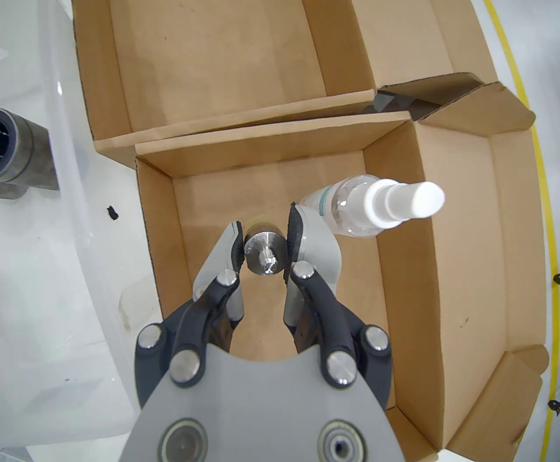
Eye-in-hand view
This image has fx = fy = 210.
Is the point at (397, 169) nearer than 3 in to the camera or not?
No
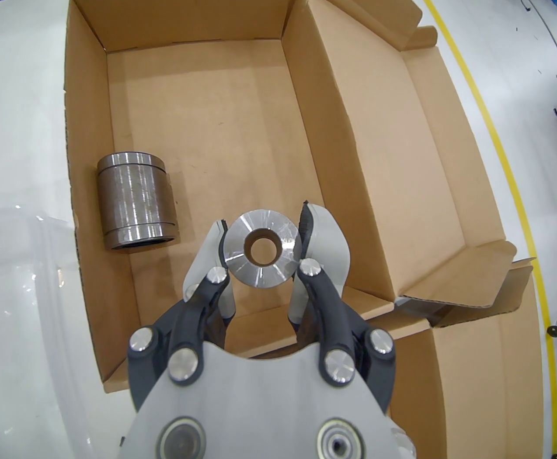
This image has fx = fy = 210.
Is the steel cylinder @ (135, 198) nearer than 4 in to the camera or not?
No
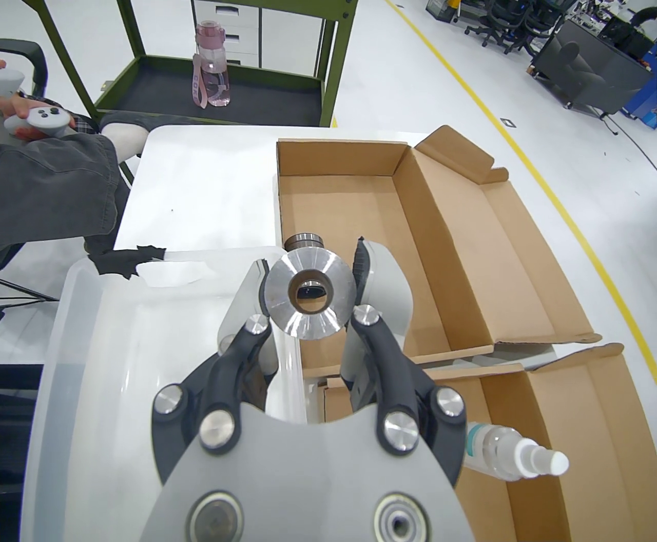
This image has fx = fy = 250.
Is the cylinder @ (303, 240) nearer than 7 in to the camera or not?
No
